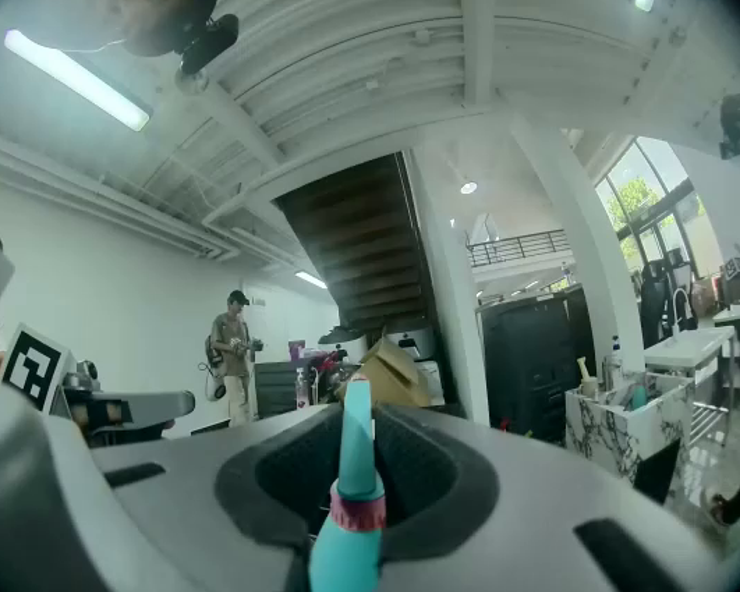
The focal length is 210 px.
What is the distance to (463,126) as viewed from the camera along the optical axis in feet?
4.15

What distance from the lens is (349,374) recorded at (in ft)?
4.38

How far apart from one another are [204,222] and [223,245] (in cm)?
48.9

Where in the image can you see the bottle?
(344,539)

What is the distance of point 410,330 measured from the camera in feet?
6.51

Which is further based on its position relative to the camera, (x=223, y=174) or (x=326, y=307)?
(x=326, y=307)

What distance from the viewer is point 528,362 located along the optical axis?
1.05 metres

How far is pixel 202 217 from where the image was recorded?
1931 mm

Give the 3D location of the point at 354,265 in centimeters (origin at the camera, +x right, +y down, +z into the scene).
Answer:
(-19.1, -38.6, 261.8)

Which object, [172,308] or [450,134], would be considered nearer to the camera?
[450,134]

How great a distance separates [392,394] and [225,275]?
9.058 feet

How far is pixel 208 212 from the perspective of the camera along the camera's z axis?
6.228 ft

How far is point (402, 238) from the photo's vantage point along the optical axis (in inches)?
90.01

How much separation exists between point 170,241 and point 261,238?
107.7 cm

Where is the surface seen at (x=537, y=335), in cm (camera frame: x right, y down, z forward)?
(100.3, 22.7, 106.7)

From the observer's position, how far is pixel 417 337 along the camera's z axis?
6.387 ft

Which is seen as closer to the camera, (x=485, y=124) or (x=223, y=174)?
(x=485, y=124)

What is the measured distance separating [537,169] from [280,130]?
1.94m
